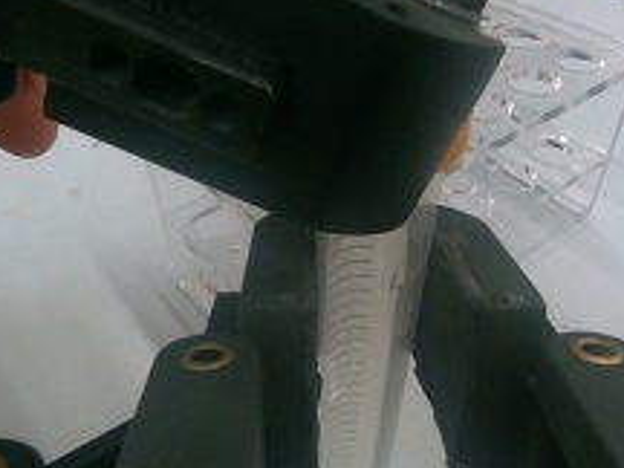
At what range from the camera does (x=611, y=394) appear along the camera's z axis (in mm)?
65

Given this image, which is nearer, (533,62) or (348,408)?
(348,408)

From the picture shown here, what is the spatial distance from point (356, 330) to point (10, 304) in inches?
7.59

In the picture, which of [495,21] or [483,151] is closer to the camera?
[483,151]

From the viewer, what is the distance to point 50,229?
0.893 ft

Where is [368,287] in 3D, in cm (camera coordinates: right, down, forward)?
(0.8, 0.7, 8.5)

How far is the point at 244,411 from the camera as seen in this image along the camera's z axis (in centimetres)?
6.3

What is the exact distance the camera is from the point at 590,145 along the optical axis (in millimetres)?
302

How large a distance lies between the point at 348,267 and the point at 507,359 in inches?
0.92

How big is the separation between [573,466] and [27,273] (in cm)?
23.6

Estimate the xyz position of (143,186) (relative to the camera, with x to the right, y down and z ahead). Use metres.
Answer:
(-0.078, -0.022, 0.293)

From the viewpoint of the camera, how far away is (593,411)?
62 millimetres

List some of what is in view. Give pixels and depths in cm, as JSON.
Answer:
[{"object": "upright tube", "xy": [362, 353], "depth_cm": 9.2}]

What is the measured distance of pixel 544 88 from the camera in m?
0.208

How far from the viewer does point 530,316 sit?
0.076m

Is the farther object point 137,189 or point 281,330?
point 137,189

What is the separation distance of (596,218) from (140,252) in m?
0.191

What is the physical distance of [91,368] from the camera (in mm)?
215
